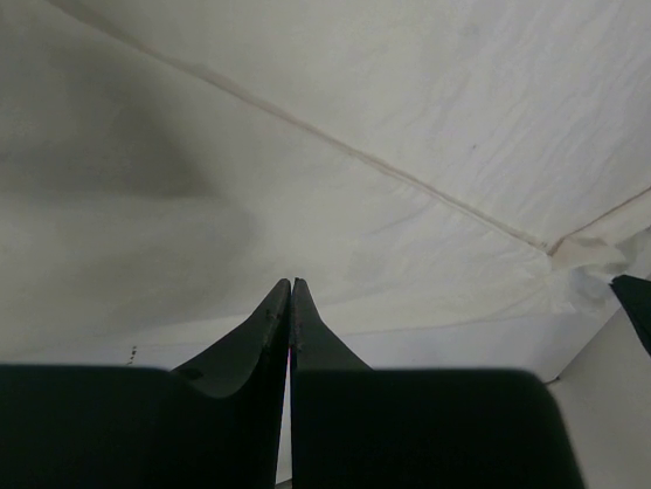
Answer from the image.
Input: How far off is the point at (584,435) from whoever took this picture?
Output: 32.0 in
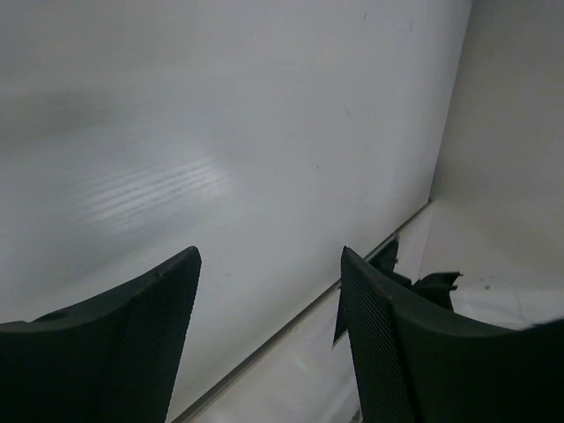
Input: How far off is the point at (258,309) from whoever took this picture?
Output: 14.7 in
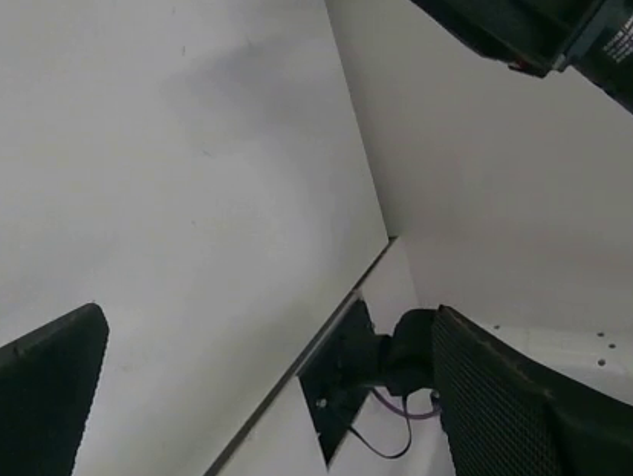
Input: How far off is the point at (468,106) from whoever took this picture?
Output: 33.4 in
